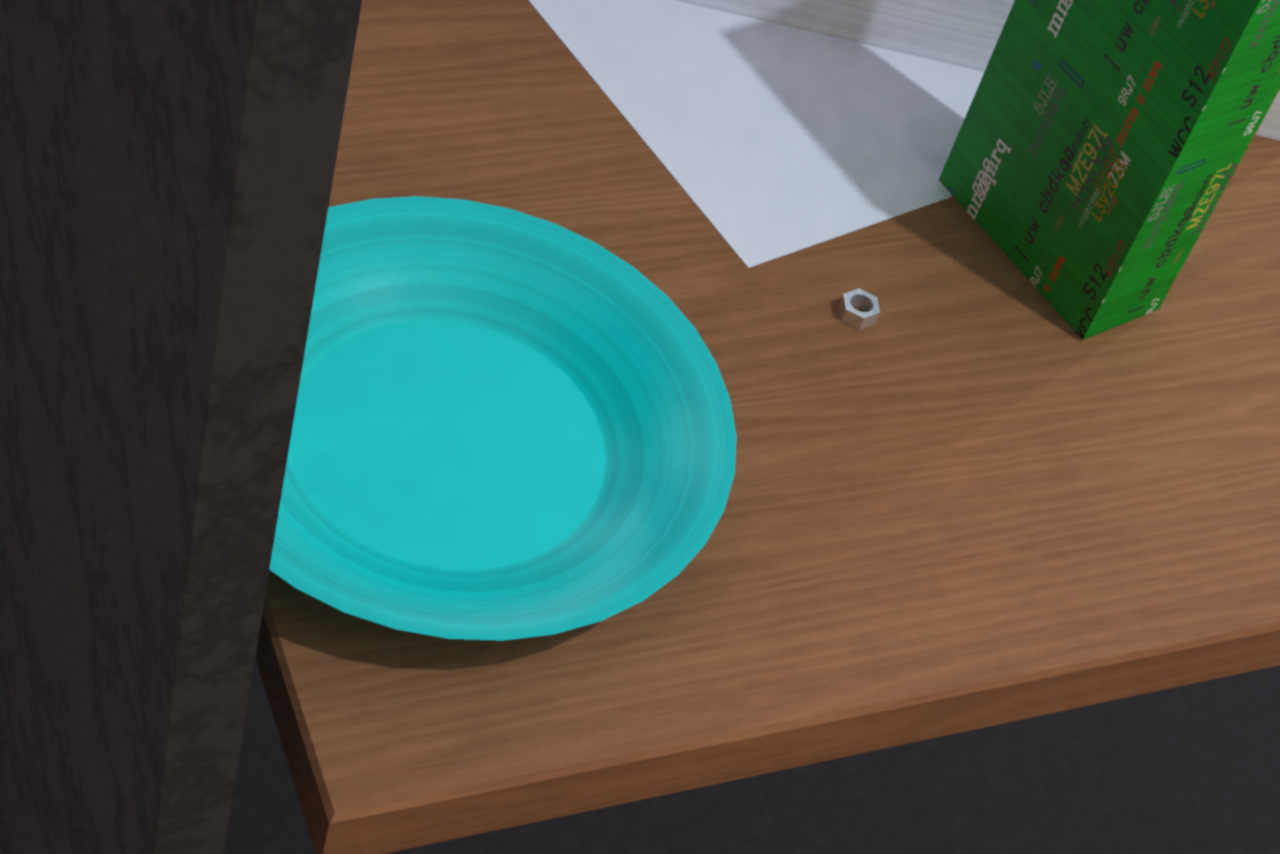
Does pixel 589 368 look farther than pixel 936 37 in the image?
No

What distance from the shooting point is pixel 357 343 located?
831 mm

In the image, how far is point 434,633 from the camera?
73.7 centimetres

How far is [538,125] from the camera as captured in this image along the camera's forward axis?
925 millimetres

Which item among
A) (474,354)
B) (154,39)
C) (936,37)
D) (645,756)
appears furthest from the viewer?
(936,37)

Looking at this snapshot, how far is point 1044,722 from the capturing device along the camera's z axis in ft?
5.486

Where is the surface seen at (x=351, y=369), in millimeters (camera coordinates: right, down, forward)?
(-97, -19, 823)

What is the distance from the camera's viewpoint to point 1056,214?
2.954 feet

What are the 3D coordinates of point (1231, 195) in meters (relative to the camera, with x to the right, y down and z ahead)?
(0.238, -0.093, 0.984)

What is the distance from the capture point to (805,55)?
3.227 ft

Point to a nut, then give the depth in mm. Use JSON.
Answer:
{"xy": [860, 302], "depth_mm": 896}

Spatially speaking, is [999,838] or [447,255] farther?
[999,838]

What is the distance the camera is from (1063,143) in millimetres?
885

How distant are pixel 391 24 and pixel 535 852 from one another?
717 millimetres

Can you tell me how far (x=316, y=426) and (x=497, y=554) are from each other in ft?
0.247

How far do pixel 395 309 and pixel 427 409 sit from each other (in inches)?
1.72

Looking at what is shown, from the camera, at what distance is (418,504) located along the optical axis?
79.2 centimetres

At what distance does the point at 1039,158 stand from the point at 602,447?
8.07 inches
